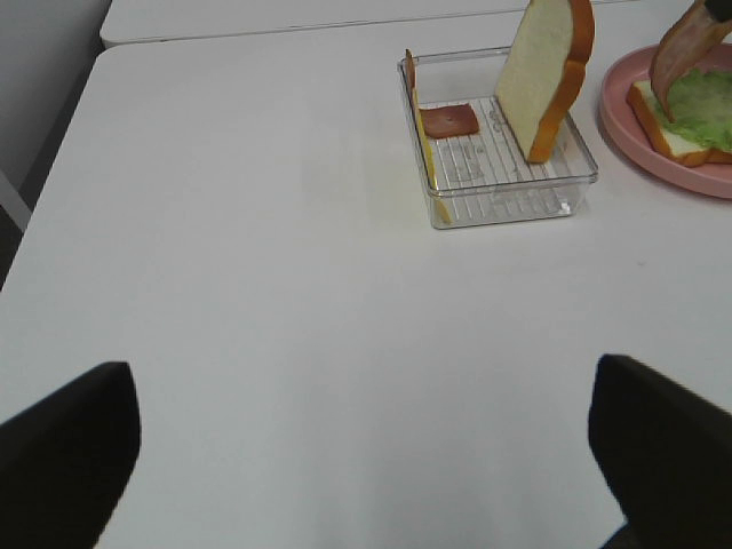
1. Which object lies further away from the lens, the spot at (539, 280) or the spot at (399, 47)?
(A) the spot at (399, 47)
(B) the spot at (539, 280)
(A)
2. Of the spot at (33, 199) and the spot at (438, 360), which has the smaller depth?
(A) the spot at (438, 360)
(B) the spot at (33, 199)
(A)
3. Calculate the distance from the spot at (539, 280) to the spot at (543, 261).
(A) 0.8 inches
(B) 1.6 inches
(A)
4. Tell me how much more distant the spot at (297, 92) is than the spot at (543, 261).
(A) 4.1 inches
(B) 6.3 inches
(C) 2.6 inches
(D) 9.7 inches
(B)
